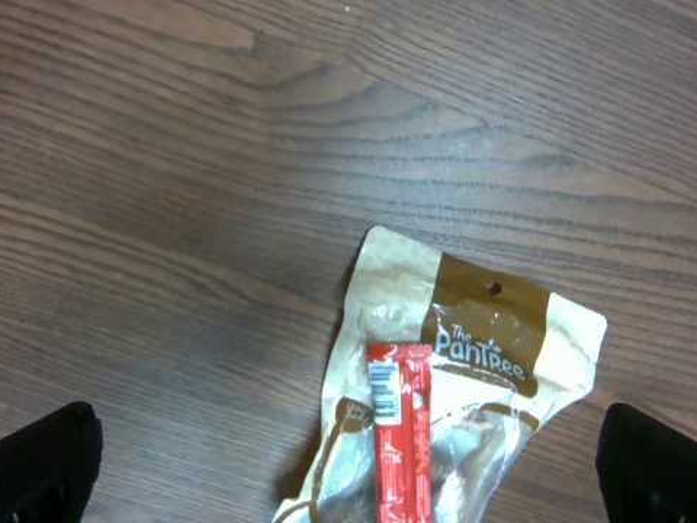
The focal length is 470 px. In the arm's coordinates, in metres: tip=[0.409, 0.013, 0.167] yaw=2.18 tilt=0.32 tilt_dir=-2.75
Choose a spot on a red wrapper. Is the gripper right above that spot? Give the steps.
Red wrapper: pixel (397, 361)
Where the gripper would land: (318, 280)
Gap right in the image ~ 0.040 m
Gap up in the image ~ -0.037 m
Image right, in the arm's axes = (cos(yaw), sin(yaw)) = (cos(2.18), sin(2.18)) = (-0.572, 0.820)
Image up, in the arm's axes = (-sin(yaw), cos(yaw)) = (-0.820, -0.572)
Move = gap right * image right + gap up * image up = 0.040 * (-0.572, 0.820) + (-0.037) * (-0.820, -0.572) = (0.007, 0.054) m
Target = tip + move = (0.409, 0.013) + (0.007, 0.054) = (0.416, 0.067) m
Distance to move = sqrt(0.007**2 + 0.054**2) = 0.054 m
Lined up (within 0.02 m)? 0.054 >= 0.02, so no
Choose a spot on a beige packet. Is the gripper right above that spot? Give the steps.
Beige packet: pixel (513, 336)
Where the gripper would land: (318, 280)
Gap right in the image ~ 0.106 m
Gap up in the image ~ -0.028 m
Image right, in the arm's axes = (cos(yaw), sin(yaw)) = (cos(2.18), sin(2.18)) = (-0.572, 0.820)
Image up, in the arm's axes = (-sin(yaw), cos(yaw)) = (-0.820, -0.572)
Move = gap right * image right + gap up * image up = 0.106 * (-0.572, 0.820) + (-0.028) * (-0.820, -0.572) = (-0.038, 0.103) m
Target = tip + move = (0.409, 0.013) + (-0.038, 0.103) = (0.371, 0.116) m
Distance to move = sqrt((-0.038)**2 + 0.103**2) = 0.110 m
Lined up (within 0.02 m)? 0.110 >= 0.02, so no
